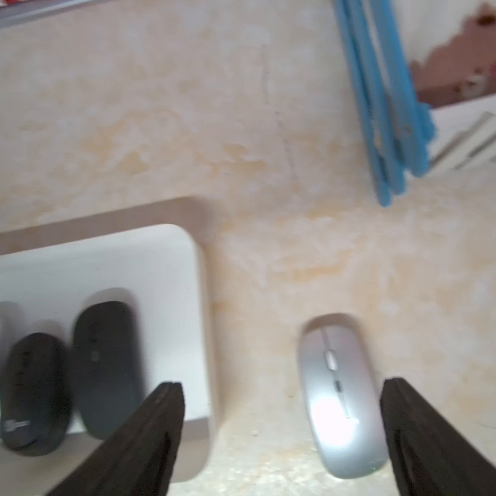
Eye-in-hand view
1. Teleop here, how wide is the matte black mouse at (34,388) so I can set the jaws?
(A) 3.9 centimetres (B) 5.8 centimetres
(B) 5.8 centimetres
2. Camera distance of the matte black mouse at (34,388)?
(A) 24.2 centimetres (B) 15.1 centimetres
(A) 24.2 centimetres
